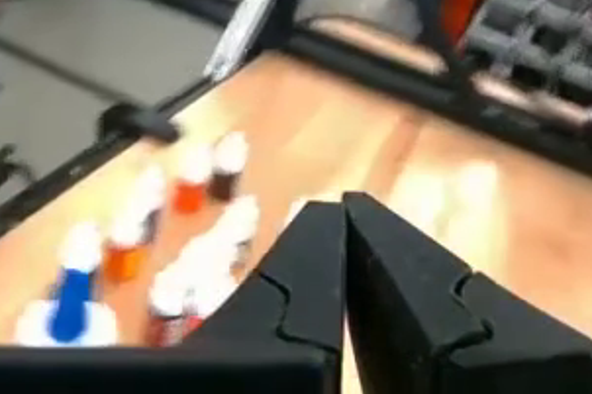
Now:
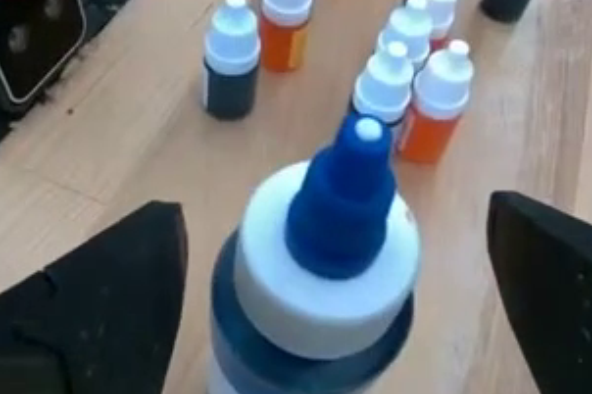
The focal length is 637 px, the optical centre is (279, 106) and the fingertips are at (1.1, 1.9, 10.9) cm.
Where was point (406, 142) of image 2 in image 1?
[186, 334]
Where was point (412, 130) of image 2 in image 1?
[189, 325]
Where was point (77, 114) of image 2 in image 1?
out of view
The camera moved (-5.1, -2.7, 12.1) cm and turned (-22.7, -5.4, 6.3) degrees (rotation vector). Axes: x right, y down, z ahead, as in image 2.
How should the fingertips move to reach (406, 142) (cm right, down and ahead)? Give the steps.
Same point in image 1: (186, 334)
Lens distortion: small
Without the rotation = (186, 334) rotated by (22.7, 5.4, -6.3) degrees = (261, 77)
Parallax in x = 261 - 406 = -145 px
Pixels from centre = 261 - 279 = -18 px
Depth = (focal length * move right - pixels from centre * move ahead) / parallax = (637 * (-5.1) - (-18) * 12.1) / (-145) = (-3248.7 - (-217.8)) / (-145) = -3030.9 / (-145) = 20.9 cm
Right of the camera = (x - centre x) * depth / focal length = (406 - 279) * 20.9 / 637 = 4.2 cm
Down from the camera = (y - centre y) * depth / focal length = (142 - 106) * 20.9 / 637 = 1.2 cm
Offset = (right, down, depth) - fingertips = (4.2, 1.2, 20.9) - (1.1, 1.9, 10.9) = (3.1, -0.7, 10.0) cm
Would the fingertips close on that exact spot? no
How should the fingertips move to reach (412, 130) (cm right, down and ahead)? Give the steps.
Same point in image 1: (189, 325)
Lens distortion: small
Without the rotation = (189, 325) rotated by (22.7, 5.4, -6.3) degrees = (263, 69)
Parallax in x = 263 - 412 = -149 px
Pixels from centre = 263 - 279 = -16 px
Depth = (focal length * move right - pixels from centre * move ahead) / parallax = (637 * (-5.1) - (-16) * 12.1) / (-149) = (-3248.7 - (-193.6)) / (-149) = -3055.1 / (-149) = 20.5 cm
Right of the camera = (x - centre x) * depth / focal length = (412 - 279) * 20.5 / 637 = 4.3 cm
Down from the camera = (y - centre y) * depth / focal length = (130 - 106) * 20.5 / 637 = 0.8 cm
Offset = (right, down, depth) - fingertips = (4.3, 0.8, 20.5) - (1.1, 1.9, 10.9) = (3.2, -1.1, 9.6) cm
Would the fingertips close on that exact spot? no
